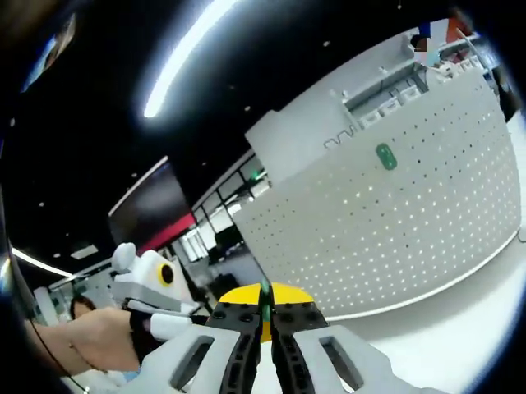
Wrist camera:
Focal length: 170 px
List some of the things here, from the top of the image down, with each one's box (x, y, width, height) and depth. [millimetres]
green plastic part: [376, 143, 22, 28]; 225 mm
black television screen: [108, 158, 87, 94]; 665 mm

